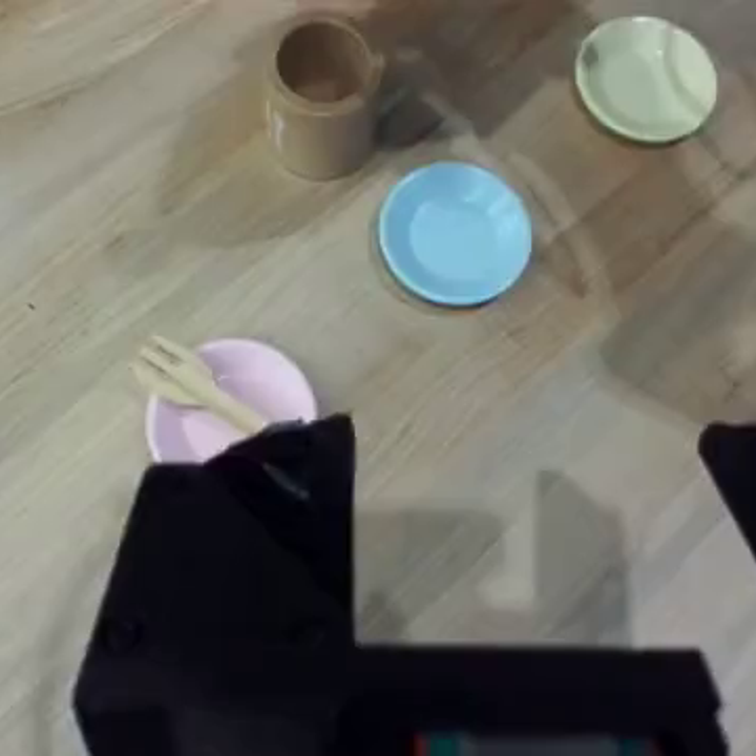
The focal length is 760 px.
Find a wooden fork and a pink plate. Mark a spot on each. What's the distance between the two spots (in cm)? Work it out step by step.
Wooden fork: at (192, 379), depth: about 35.4 cm
Pink plate: at (276, 383), depth: about 36.7 cm
Difference in the image plane: about 3.7 cm
Depth difference = 36.7 - 35.4 = 1.3 cm
Total distance = sqrt(difference in the image plane^2 + depth difference^2) = sqrt(3.7^2 + 1.3^2) = 3.9 cm
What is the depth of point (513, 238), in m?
0.396
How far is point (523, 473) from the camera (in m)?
0.373
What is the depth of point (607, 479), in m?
0.375
